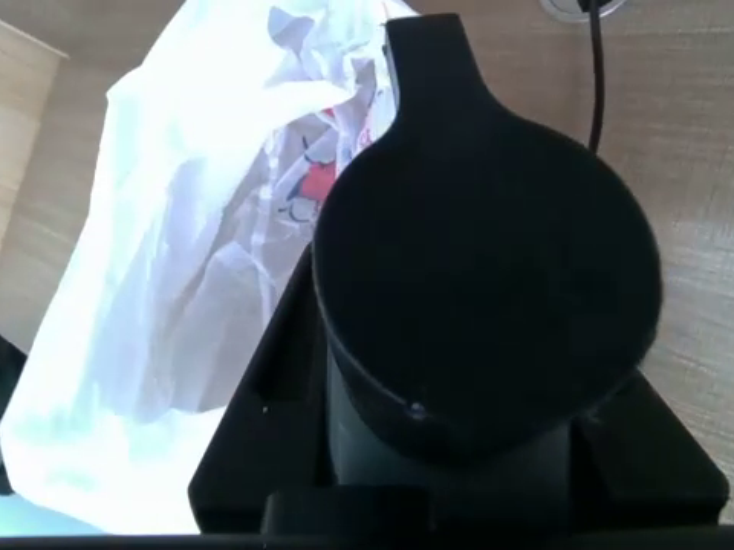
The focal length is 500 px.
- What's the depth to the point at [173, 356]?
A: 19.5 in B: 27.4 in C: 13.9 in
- C: 13.9 in
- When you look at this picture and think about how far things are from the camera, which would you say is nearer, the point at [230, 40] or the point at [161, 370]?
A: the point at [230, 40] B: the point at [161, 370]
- A: the point at [230, 40]
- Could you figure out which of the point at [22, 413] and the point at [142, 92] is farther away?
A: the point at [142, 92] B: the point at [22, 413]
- B: the point at [22, 413]
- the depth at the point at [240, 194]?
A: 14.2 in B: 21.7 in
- A: 14.2 in
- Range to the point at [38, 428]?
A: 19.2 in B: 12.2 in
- B: 12.2 in
